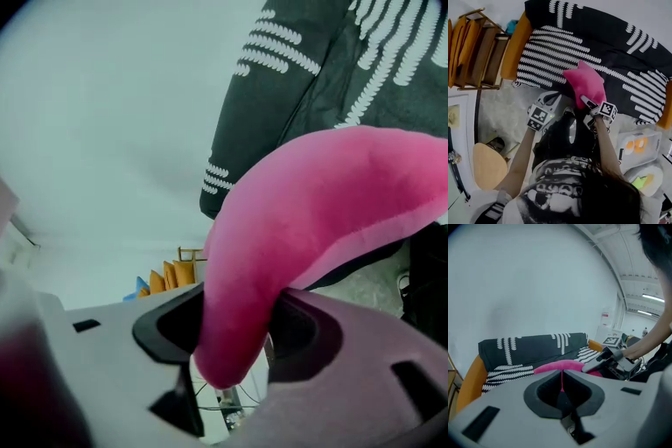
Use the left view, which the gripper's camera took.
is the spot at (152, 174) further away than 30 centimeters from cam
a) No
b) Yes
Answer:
b
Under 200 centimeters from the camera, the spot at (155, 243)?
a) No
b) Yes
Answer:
b
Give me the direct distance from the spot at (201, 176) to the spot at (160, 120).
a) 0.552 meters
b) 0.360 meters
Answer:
b
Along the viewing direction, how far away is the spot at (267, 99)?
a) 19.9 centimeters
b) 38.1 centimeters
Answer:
b
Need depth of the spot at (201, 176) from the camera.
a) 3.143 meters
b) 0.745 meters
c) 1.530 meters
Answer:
b
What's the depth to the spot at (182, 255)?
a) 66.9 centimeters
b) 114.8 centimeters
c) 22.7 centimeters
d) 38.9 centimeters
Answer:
b
